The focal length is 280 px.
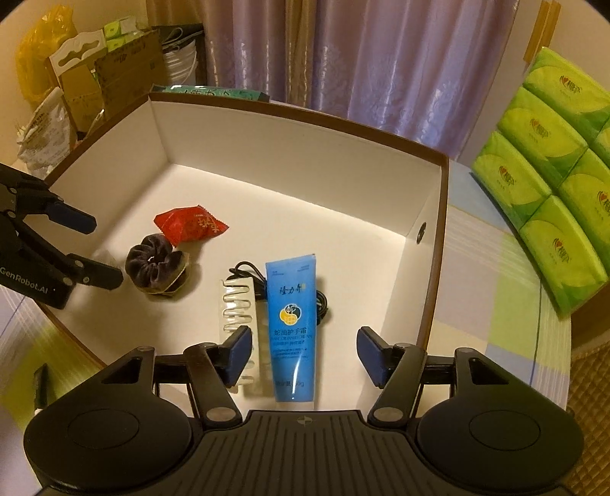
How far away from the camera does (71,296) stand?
0.245m

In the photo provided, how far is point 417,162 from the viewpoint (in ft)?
0.733

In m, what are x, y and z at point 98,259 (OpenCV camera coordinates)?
(-0.242, -0.006, 0.273)

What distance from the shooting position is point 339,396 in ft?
0.714

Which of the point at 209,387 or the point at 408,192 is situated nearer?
the point at 209,387

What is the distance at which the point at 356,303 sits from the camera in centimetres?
26.3

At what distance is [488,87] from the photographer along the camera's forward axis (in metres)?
0.804

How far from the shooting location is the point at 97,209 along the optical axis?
0.268m

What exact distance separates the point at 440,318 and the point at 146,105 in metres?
0.413

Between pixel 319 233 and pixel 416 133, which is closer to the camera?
pixel 319 233

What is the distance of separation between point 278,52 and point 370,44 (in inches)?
16.90

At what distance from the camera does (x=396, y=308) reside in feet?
0.764

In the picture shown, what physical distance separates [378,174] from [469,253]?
0.157 metres

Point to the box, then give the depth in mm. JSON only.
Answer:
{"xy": [435, 244], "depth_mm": 170}

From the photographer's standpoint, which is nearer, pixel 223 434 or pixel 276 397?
pixel 223 434

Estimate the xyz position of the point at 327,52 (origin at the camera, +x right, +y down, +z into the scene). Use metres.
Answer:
(0.101, -0.925, 0.993)

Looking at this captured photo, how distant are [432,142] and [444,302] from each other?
116.6 cm

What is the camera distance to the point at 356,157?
9.70 inches
